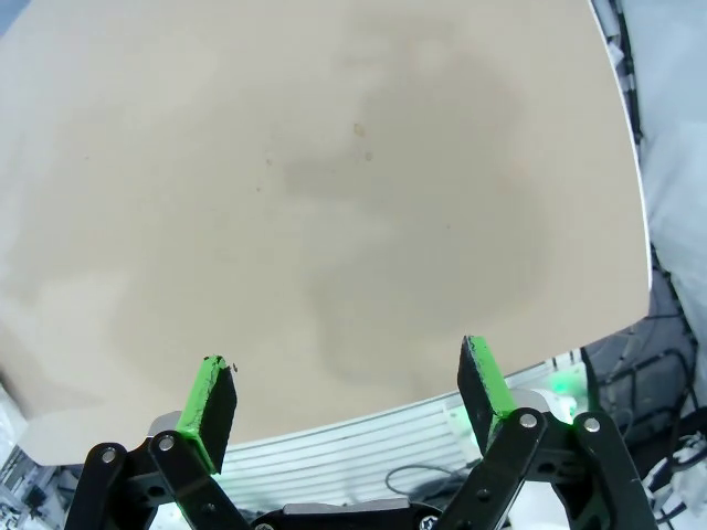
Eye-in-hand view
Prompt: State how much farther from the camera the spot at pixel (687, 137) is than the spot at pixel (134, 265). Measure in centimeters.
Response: 32.3 cm, approximately.

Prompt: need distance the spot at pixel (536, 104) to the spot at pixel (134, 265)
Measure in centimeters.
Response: The distance is about 42.9 cm.

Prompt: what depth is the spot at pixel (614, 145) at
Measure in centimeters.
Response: 30.9 cm or so.

